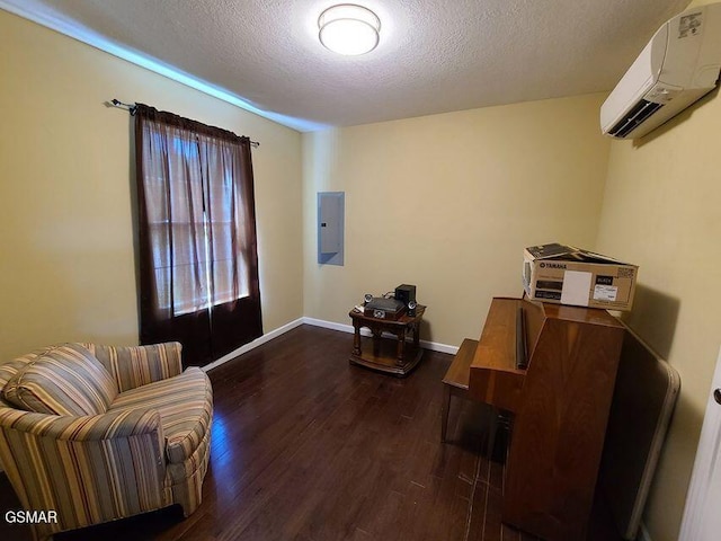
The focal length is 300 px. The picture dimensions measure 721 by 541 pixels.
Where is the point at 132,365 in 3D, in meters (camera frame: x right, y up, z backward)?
(-1.42, -0.59, -1.86)

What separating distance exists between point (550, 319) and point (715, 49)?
3.92ft

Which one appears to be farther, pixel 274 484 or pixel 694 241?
pixel 274 484

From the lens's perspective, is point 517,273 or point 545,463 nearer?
point 545,463

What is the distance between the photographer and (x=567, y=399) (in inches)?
49.9

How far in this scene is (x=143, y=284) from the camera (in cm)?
225

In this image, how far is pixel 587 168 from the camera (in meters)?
2.55

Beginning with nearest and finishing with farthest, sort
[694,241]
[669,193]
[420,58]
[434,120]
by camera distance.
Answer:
[694,241], [669,193], [420,58], [434,120]

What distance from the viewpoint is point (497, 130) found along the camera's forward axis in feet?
9.23

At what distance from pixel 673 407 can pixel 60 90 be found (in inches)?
139

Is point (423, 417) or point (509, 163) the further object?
point (509, 163)

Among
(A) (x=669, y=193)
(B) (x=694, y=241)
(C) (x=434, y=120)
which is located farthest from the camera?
(C) (x=434, y=120)

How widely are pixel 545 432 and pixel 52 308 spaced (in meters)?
2.81

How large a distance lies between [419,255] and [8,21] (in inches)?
129

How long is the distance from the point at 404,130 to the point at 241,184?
179 centimetres

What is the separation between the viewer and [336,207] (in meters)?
3.68

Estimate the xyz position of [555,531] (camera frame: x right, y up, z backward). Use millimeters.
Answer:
(900, -1201, -1379)

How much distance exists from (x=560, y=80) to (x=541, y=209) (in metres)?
1.00

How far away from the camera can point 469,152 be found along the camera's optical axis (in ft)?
9.66

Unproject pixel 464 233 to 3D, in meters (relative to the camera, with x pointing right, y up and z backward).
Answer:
(1.07, 0.38, -3.07)

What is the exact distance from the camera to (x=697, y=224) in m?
1.21

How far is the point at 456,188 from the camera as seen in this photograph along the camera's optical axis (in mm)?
3045

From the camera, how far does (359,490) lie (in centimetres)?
164
